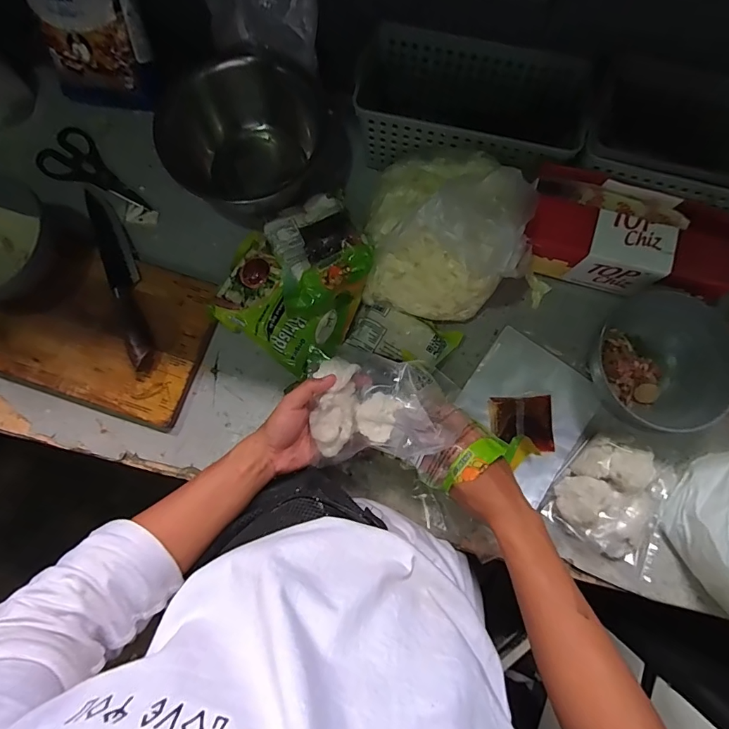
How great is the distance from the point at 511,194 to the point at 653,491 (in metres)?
0.378

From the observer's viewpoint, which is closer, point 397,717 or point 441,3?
point 397,717

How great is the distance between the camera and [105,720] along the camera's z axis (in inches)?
8.25

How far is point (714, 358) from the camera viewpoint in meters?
0.493

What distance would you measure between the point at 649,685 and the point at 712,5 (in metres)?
0.751

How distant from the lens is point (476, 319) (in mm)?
562

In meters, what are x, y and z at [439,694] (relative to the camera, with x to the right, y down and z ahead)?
(0.047, 0.207, 0.260)

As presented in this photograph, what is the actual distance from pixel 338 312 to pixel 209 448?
0.243 m

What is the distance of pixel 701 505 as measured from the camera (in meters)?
0.464

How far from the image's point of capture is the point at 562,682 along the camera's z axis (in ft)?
1.115

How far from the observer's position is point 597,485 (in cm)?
48.5

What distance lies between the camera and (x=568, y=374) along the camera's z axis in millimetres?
539

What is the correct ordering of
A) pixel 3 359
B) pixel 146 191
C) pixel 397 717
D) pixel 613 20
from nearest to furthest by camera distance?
pixel 397 717, pixel 613 20, pixel 3 359, pixel 146 191

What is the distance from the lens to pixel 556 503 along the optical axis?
1.644 ft

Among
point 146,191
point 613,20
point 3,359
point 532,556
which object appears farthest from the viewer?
point 146,191

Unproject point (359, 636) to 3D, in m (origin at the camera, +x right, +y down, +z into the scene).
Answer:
(-0.004, 0.189, 0.287)

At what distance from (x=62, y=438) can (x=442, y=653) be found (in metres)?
0.517

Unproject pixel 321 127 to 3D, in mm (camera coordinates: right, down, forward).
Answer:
(-55, -307, 537)

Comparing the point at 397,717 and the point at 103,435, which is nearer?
the point at 397,717

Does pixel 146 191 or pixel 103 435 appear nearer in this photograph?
pixel 103 435

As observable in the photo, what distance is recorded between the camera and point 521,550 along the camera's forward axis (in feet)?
1.286

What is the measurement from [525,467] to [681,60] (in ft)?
1.673

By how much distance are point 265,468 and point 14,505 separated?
150.5 centimetres
